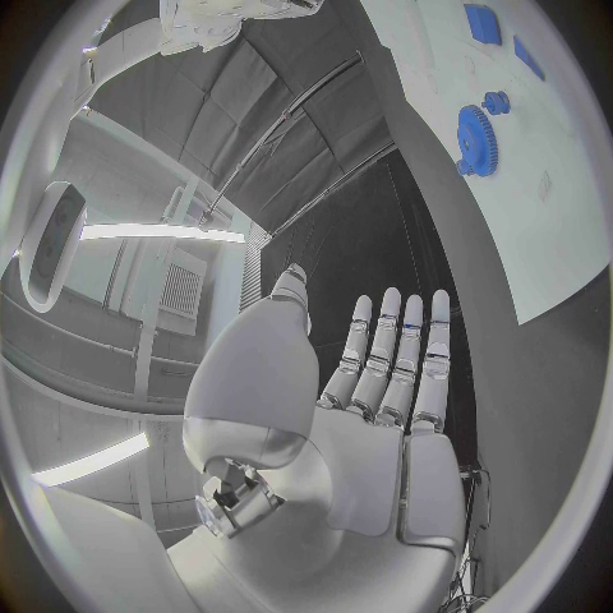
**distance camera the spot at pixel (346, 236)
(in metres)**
About 0.899m.

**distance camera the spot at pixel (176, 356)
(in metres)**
About 1.992m.

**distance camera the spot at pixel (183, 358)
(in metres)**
About 2.051m.

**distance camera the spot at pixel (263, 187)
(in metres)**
About 1.117m.

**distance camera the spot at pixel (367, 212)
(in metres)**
About 0.831m.

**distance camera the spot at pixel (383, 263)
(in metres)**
About 0.740m.

